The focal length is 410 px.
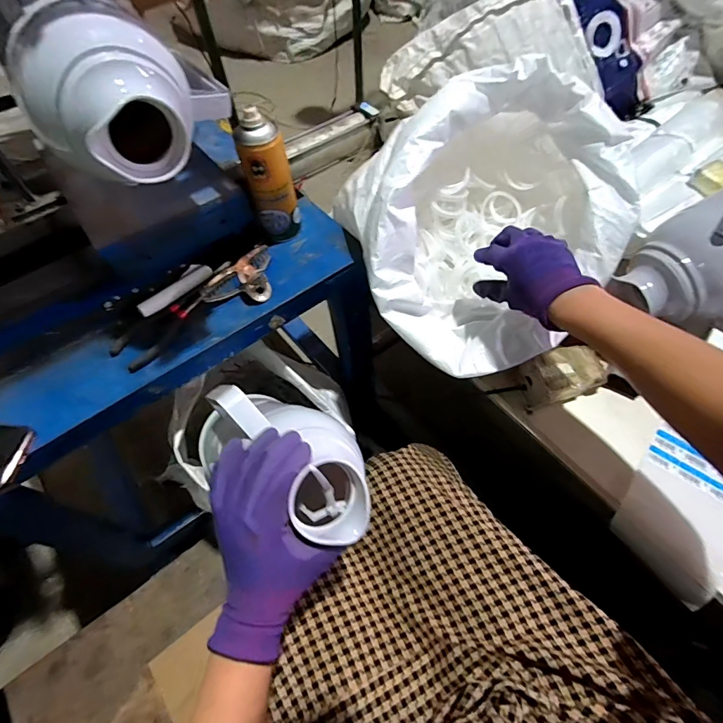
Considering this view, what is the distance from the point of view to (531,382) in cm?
53.7

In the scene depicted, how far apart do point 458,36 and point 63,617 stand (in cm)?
146.8

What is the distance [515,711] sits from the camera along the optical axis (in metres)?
0.35

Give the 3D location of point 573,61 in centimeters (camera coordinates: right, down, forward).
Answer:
(39.1, -55.2, 76.7)

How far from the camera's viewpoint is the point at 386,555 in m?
0.51

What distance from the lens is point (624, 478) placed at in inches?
19.46

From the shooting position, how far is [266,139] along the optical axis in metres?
0.55

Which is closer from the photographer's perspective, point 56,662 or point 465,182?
point 465,182

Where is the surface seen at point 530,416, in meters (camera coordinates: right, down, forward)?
(0.224, 0.073, 0.543)

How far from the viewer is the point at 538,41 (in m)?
0.73

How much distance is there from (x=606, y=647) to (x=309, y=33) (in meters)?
2.77

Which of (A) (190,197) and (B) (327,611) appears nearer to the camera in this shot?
(B) (327,611)

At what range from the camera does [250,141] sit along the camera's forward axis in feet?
1.78

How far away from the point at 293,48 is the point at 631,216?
244.5 cm

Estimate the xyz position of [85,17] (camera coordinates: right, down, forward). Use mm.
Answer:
(-226, -281, 347)

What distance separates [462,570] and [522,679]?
0.358 ft

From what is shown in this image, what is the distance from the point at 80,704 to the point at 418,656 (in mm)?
731

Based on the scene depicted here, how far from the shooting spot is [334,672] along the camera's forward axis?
1.413 ft

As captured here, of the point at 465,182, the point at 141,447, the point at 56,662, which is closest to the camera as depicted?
the point at 465,182

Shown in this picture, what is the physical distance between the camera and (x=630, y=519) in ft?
1.56

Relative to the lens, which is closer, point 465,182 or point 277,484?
point 277,484

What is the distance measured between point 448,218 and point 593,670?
22.32 inches

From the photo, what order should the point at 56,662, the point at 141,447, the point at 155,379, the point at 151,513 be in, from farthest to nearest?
the point at 141,447 → the point at 151,513 → the point at 56,662 → the point at 155,379
